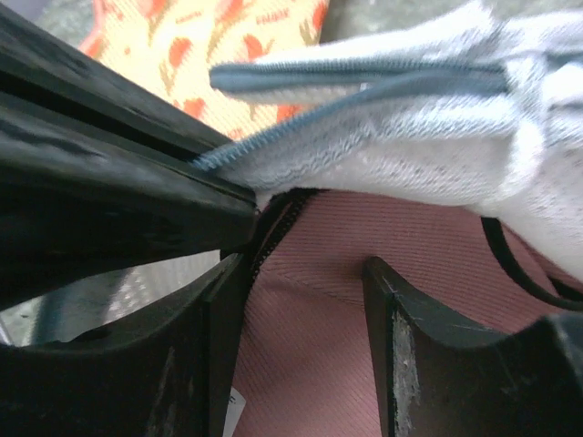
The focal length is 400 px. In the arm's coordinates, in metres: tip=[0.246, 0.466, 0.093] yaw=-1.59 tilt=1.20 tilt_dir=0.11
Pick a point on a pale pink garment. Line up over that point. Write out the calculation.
Pale pink garment: at (303, 381)
Where the gripper would land: (305, 266)
Offset right in the picture ≈ -0.002 m
Offset up in the picture ≈ -0.041 m
Picture right, in the arm's axes = (cos(yaw), sin(yaw)) = (cos(-1.59), sin(-1.59)) = (-0.019, -1.000)
Picture up, in the arm's axes = (-sin(yaw), cos(yaw)) = (1.000, -0.019)
Move = offset right × picture right + offset up × picture up = -0.002 × (-0.019, -1.000) + (-0.041) × (1.000, -0.019) = (-0.041, 0.003) m
Goal = tip + move = (0.246, 0.466) + (-0.041, 0.003) = (0.205, 0.469) m
Distance to move = √((-0.041)² + 0.003²) = 0.041 m
Already lined up (within 0.02 m)? 0.041 ≥ 0.02, so no
